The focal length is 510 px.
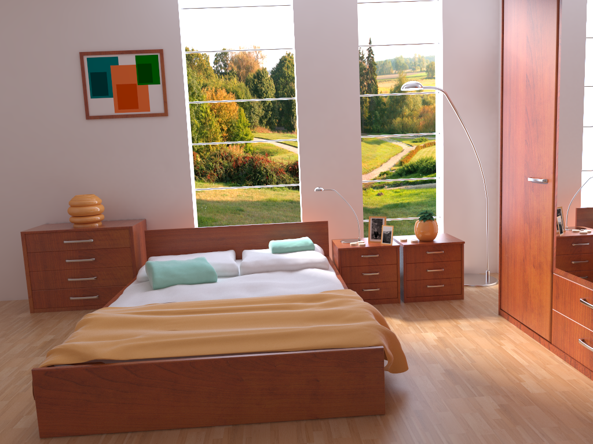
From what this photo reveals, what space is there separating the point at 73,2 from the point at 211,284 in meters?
2.52

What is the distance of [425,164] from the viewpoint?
609cm

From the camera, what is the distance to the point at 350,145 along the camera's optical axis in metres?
4.21

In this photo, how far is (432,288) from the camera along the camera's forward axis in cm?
369

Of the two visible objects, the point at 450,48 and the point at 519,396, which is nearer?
the point at 519,396

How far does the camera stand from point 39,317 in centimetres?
373

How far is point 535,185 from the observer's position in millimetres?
2800

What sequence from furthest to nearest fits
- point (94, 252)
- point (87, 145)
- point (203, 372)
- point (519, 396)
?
1. point (87, 145)
2. point (94, 252)
3. point (519, 396)
4. point (203, 372)

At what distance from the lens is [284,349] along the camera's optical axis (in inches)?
84.0

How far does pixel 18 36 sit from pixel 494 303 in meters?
4.08

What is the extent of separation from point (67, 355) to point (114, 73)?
8.54ft

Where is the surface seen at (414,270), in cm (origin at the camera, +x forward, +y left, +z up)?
(366, -84, -35)

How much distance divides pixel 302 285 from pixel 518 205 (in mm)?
1365

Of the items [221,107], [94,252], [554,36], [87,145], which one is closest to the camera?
[554,36]

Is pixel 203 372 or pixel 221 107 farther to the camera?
pixel 221 107

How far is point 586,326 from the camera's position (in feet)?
7.94

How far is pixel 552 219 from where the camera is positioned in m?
2.65

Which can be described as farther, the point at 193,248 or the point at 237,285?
the point at 193,248

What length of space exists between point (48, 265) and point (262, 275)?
167cm

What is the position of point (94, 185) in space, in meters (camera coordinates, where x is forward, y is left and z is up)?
(4.15, 1.63, 0.30)

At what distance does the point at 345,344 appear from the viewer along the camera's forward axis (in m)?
2.15

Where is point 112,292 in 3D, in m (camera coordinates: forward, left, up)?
(3.87, 1.38, -0.53)

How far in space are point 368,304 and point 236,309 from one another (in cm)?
66
